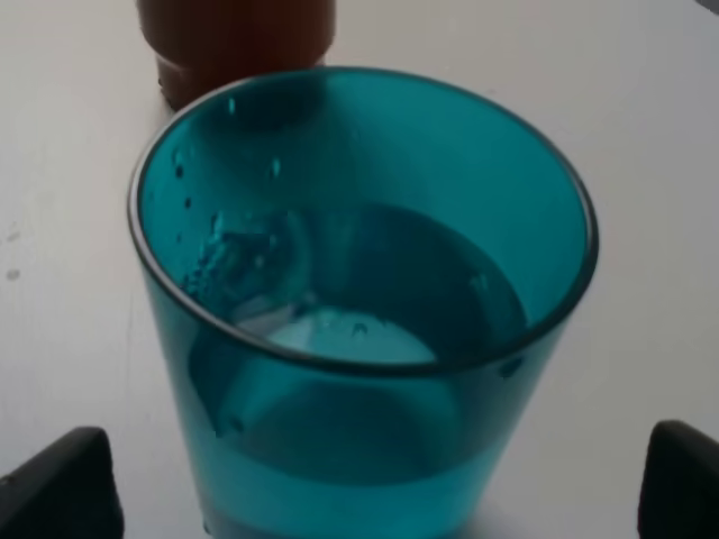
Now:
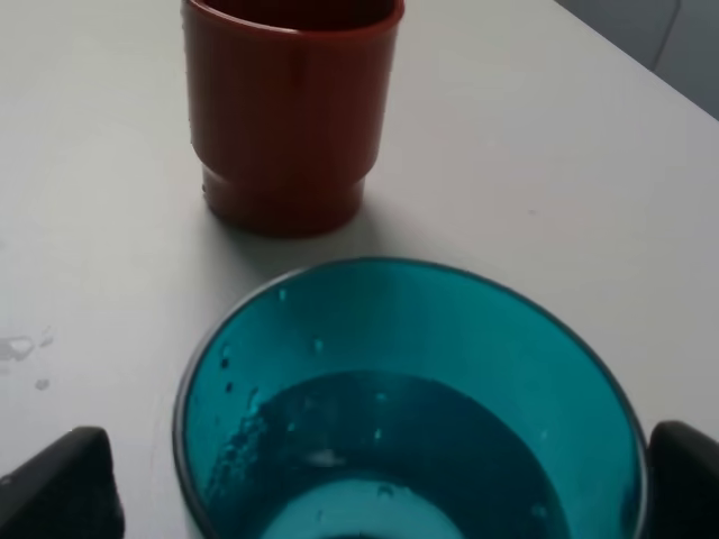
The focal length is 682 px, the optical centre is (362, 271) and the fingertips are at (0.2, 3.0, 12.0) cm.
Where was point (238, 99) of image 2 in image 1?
out of view
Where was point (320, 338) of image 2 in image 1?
[277, 158]
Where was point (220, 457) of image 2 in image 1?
[187, 275]
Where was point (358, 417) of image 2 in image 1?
[326, 253]
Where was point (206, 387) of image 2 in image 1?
[161, 193]
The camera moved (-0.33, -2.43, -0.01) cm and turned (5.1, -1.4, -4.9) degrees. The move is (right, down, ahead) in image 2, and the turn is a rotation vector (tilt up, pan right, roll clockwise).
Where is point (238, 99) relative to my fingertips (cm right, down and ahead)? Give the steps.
In image 1: out of view, so can't triangulate
Depth by eye ≈ 23.9 cm
Right of the camera = (x − centre x) × depth / focal length = (238 − 362) × 23.9 / 682 = -4.3 cm
Down from the camera = (y − centre y) × depth / focal length = (99 − 271) × 23.9 / 682 = -6.0 cm
Offset = (right, down, depth) − fingertips = (-4.3, -6.0, 23.9) − (0.2, 3.0, 12.0) = (-4.5, -9.0, 11.9) cm
Between the fingers? no
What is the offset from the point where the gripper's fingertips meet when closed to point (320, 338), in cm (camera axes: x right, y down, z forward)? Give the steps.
In image 1: (277, 158)
Lens distortion: small
With the camera's turn undone = (277, 158) rotated by (-5.1, 1.4, 4.9) degrees = (302, 214)
Shift in y = 214 − 338 = -124 px
Pixels from centre = 214 − 271 = -57 px
Depth = (focal length × move down − pixels from centre × move ahead) / shift = (682 × (-2.43) − (-57) × (-0.01)) / (-124) = (-1657.26 − 0.57) / (-124) = -1657.83 / (-124) = 13.4 cm
Right of the camera = (x − centre x) × depth / focal length = (320 − 362) × 13.4 / 682 = -0.8 cm
Down from the camera = (y − centre y) × depth / focal length = (338 − 271) × 13.4 / 682 = 1.3 cm
Offset = (right, down, depth) − fingertips = (-0.8, 1.3, 13.4) − (0.2, 3.0, 12.0) = (-1.0, -1.7, 1.4) cm
Between the fingers? no
